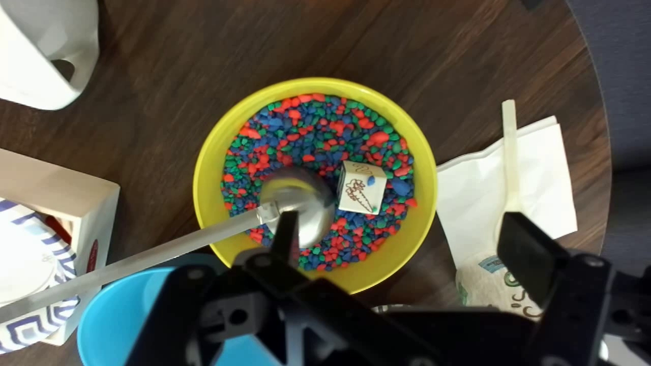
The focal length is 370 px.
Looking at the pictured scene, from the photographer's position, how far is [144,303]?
1.216ft

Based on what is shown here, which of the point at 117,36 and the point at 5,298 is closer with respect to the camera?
the point at 117,36

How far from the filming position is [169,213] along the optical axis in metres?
0.339

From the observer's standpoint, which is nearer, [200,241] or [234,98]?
[200,241]

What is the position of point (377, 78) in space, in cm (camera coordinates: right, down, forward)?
(4.0, -8.7, 30.3)

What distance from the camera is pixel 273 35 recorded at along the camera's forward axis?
28.5cm

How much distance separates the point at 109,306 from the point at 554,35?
1.420 feet

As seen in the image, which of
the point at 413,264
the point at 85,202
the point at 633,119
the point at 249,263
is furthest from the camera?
the point at 633,119

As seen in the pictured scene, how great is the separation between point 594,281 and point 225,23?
0.905 ft

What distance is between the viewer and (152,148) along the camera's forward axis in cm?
31.4

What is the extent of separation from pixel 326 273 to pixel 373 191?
93mm

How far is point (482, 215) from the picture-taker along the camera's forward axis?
1.157 feet

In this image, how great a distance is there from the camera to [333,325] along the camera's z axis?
82 mm

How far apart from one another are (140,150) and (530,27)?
33.2 centimetres

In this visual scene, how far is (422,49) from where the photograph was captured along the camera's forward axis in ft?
0.970

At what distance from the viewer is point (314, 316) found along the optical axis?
85mm

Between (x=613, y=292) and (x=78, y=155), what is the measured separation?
1.184 ft

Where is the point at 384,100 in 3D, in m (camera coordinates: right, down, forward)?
(0.037, -0.055, 0.243)

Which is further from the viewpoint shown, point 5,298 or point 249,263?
point 5,298

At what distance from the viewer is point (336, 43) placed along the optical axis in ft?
0.952

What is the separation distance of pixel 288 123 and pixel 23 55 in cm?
15.4

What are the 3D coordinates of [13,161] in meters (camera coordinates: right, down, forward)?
(-0.249, -0.018, 0.297)

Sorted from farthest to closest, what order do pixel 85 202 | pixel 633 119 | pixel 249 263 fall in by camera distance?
pixel 633 119 > pixel 85 202 > pixel 249 263
